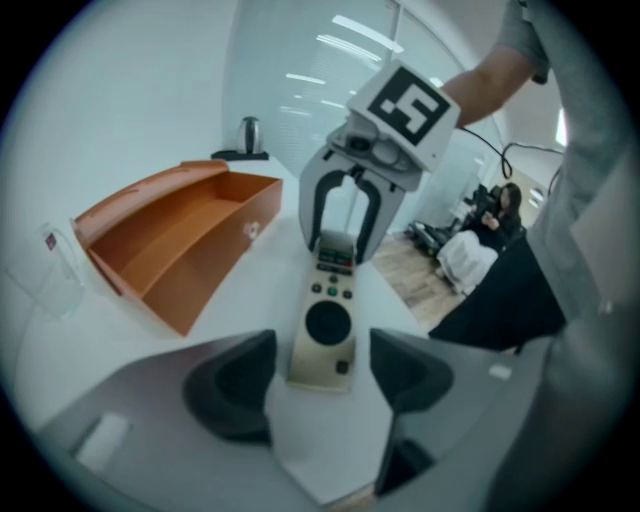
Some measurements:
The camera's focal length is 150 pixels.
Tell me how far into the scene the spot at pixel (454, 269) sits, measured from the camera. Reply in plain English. Measured from the camera, the spot at pixel (454, 269) is 117.1 centimeters away.
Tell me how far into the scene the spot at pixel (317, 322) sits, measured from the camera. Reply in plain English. Measured from the camera, the spot at pixel (317, 322) is 10.3 centimeters away.
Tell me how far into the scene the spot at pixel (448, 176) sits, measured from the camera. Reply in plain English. Measured from the camera, the spot at pixel (448, 176) is 160.2 centimeters away.
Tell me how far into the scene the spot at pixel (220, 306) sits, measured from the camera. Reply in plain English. Measured from the camera, the spot at pixel (220, 306) is 11.7 centimeters away.
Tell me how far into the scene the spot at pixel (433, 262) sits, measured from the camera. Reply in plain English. Measured from the camera, the spot at pixel (433, 262) is 156.4 centimeters away.
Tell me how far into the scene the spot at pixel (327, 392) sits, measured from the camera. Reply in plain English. Measured from the camera, the spot at pixel (327, 392) is 8.4 centimeters away.
